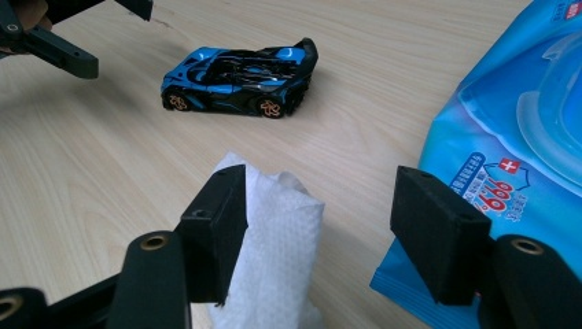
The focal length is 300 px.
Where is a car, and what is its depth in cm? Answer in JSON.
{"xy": [240, 71], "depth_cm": 24.7}
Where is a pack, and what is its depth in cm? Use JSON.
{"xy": [509, 130], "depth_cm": 13.4}
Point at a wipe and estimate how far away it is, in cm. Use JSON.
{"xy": [279, 252], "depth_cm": 13.5}
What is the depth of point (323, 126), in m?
0.232
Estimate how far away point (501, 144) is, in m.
0.131
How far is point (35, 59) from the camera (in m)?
0.394
